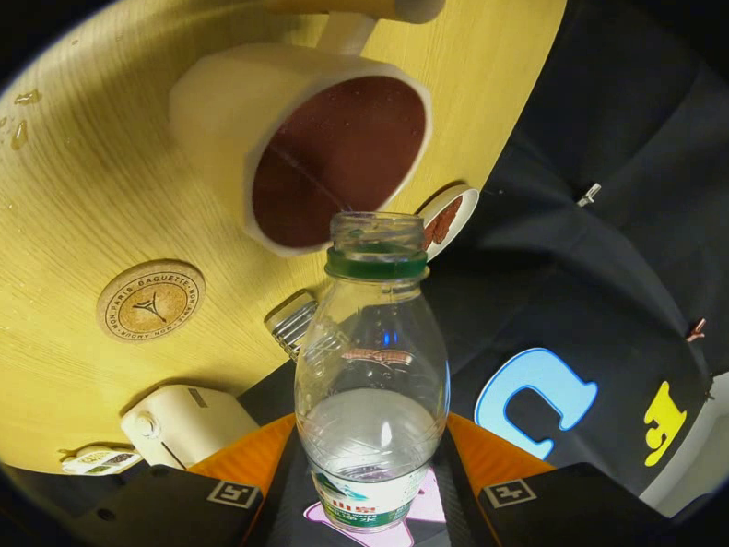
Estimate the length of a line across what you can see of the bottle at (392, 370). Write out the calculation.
Physical size ≈ 5.4 cm
Opposite edges: (296, 370), (448, 370)
Size in the image = 448 - 296 = 152 px
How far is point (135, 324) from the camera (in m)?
0.194
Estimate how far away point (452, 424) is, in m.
0.121
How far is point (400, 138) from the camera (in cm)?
11.3
